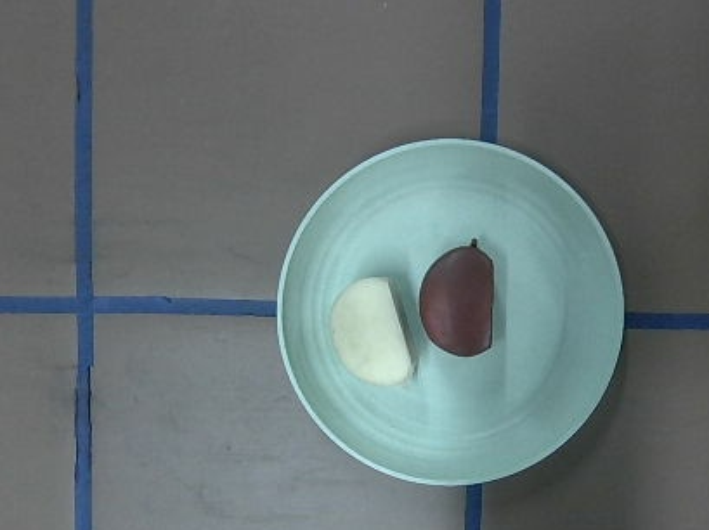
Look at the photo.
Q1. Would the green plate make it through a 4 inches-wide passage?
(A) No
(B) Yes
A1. (A)

